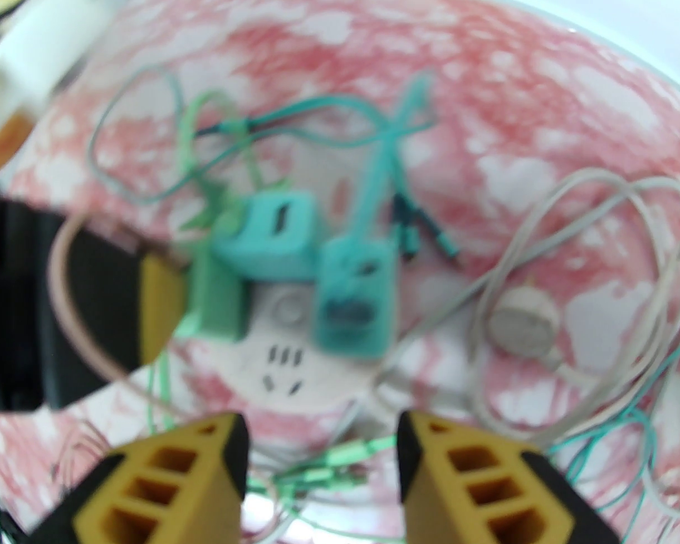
**Can you tell how far pixel (518,385) is from the camera?**
17.5 centimetres or so.

**depth from camera for the round white plug @ (524,322)**
15.3 centimetres from the camera.

**Could you check which is nearer to the camera, pixel (587,407) or pixel (564,98)?**
Pixel (587,407) is the nearer one.

**How much distance separates the camera from pixel (172,381)?**
It's 20.9 centimetres away.

**What's the camera depth reading for pixel (448,352)?**
18.6 centimetres from the camera.

**Straight-line distance, the round white plug @ (524,322) to pixel (518,385)?**
I'd say 4.6 centimetres.

**Tell me the distance between the camera and pixel (137,421).**
I'd say 20.7 centimetres.

